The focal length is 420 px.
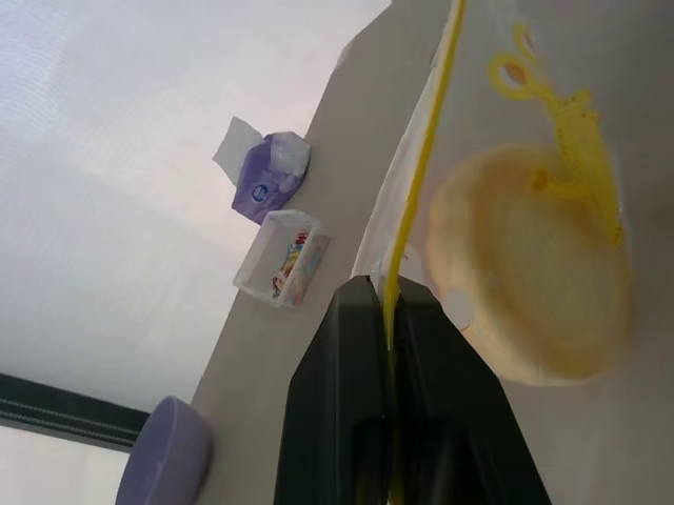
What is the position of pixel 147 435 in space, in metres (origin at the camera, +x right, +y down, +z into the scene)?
(-0.246, 0.231, 0.530)

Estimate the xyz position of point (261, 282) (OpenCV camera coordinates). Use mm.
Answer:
(-97, 33, 525)

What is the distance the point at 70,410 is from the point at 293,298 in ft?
1.773

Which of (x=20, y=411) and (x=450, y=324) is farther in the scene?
(x=20, y=411)

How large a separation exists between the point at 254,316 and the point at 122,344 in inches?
14.53

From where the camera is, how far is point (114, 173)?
728 mm

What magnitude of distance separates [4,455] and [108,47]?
69.8cm

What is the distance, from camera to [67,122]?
2.253 feet

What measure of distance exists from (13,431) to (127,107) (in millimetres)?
580

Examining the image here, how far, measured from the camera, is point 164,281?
786 mm

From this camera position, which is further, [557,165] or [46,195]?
[46,195]

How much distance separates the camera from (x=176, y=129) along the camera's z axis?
76.1 centimetres

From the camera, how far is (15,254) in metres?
0.684

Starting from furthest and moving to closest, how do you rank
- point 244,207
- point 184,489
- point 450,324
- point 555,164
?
point 244,207 > point 184,489 > point 555,164 > point 450,324

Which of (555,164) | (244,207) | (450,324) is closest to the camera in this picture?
(450,324)

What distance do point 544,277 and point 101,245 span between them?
30.45 inches

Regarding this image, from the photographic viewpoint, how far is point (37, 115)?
26.33 inches

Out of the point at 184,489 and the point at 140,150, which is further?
the point at 140,150

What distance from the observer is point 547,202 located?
14.5 cm

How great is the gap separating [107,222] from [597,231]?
0.772 m

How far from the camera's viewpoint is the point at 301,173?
0.615 metres

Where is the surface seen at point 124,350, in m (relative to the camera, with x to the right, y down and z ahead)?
(-0.397, 0.176, 0.764)

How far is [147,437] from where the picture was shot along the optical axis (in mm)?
528
